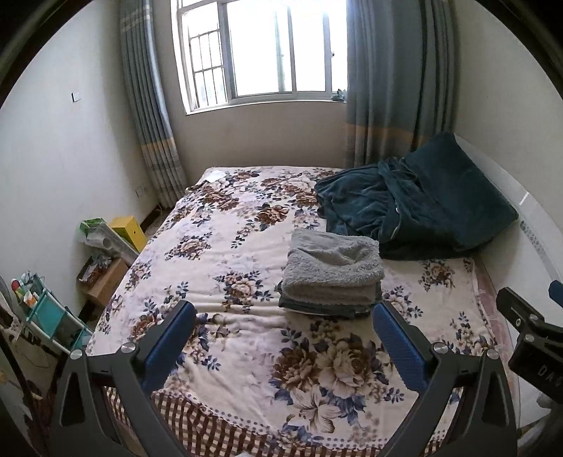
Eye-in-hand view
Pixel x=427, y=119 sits 1.18 m from the camera.
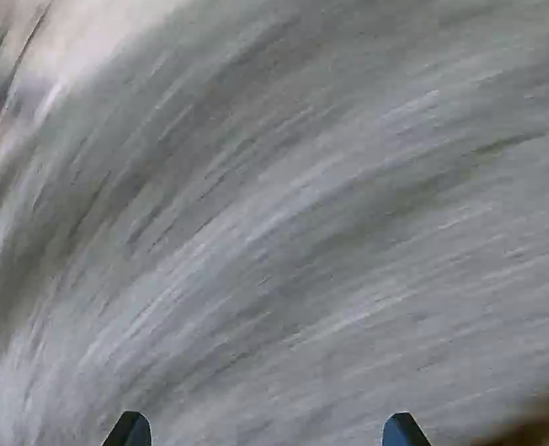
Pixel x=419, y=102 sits 0.14 m from the camera.
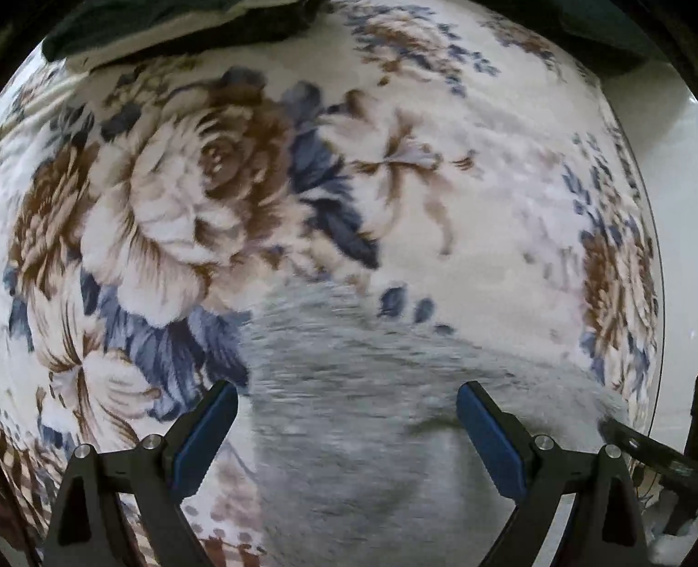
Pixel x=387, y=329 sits 0.17 m from the camera.
